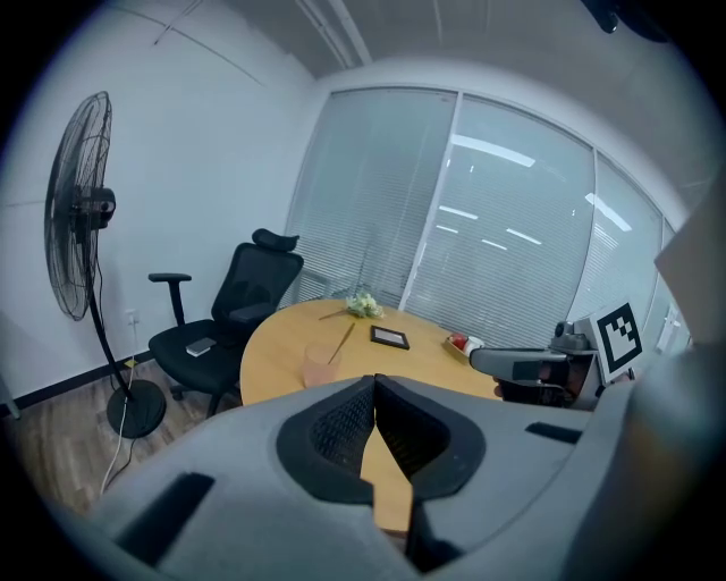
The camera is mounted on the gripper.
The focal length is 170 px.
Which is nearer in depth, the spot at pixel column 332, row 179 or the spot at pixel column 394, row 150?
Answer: spot at pixel column 394, row 150
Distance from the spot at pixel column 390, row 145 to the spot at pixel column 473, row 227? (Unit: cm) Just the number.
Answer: 76.4
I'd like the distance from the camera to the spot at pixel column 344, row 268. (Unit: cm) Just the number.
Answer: 118.3
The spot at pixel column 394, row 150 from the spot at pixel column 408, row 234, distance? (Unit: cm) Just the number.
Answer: 59.3
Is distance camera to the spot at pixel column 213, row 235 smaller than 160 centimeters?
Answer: Yep.
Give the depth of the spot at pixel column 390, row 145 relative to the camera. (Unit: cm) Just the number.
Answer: 94.3
